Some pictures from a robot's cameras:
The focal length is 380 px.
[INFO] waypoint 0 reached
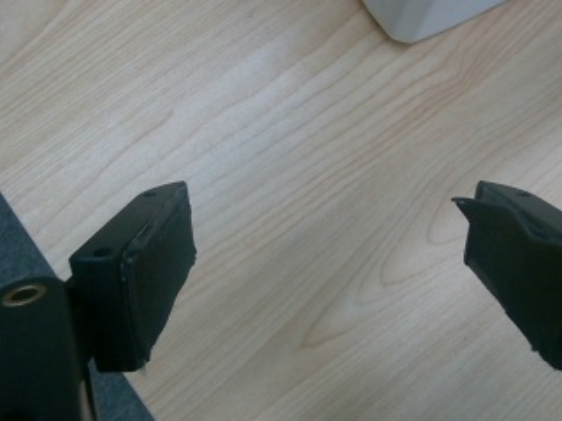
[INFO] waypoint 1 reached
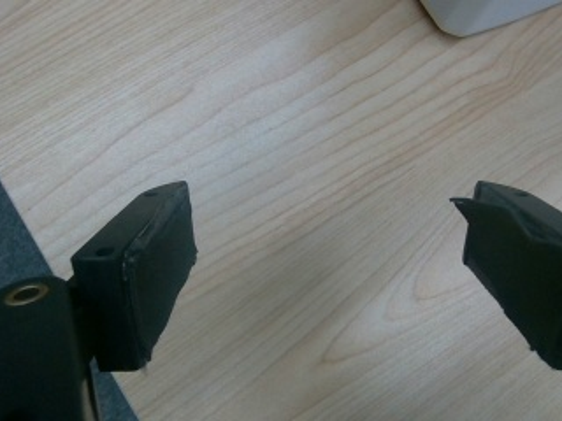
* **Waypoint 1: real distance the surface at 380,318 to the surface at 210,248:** 3.1 inches.
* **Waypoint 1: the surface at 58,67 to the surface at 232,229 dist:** 4.3 inches.
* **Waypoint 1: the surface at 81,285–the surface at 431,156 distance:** 5.9 inches.
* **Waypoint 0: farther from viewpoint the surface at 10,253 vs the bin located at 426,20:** The surface at 10,253.
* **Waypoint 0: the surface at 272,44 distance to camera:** 8.0 inches.
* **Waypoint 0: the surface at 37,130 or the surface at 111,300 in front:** The surface at 111,300.
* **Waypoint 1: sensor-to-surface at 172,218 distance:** 3.7 inches.
